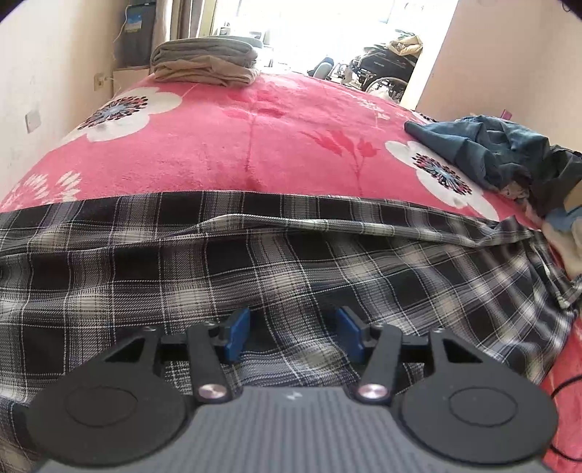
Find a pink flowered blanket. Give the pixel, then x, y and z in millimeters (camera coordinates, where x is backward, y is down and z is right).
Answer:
(225, 145), at (-294, -119, -79)

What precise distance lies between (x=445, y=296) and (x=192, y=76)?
584 mm

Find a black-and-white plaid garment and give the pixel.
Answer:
(254, 262)

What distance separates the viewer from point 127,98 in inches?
14.78

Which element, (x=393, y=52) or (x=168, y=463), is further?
(x=393, y=52)

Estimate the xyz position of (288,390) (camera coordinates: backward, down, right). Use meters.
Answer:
(-0.061, 0.035, -0.001)

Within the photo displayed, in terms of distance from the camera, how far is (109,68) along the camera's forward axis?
0.984m

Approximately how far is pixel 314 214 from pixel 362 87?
85.38 inches

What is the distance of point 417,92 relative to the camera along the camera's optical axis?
153.0 cm

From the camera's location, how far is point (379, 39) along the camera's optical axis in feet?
7.314

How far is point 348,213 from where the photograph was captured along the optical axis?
0.783 feet

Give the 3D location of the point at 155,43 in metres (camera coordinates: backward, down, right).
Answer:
(-0.994, -1.087, -0.733)

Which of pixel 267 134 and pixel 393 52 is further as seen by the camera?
pixel 393 52

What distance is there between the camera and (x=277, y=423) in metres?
0.050

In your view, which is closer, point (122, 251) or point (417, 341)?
point (417, 341)

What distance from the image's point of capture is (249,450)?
42 mm

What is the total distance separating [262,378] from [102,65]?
1630 mm

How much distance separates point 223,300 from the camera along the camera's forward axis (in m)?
0.157

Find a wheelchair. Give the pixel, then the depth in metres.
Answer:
[386, 69], 1.713 metres

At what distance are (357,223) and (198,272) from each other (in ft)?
0.444
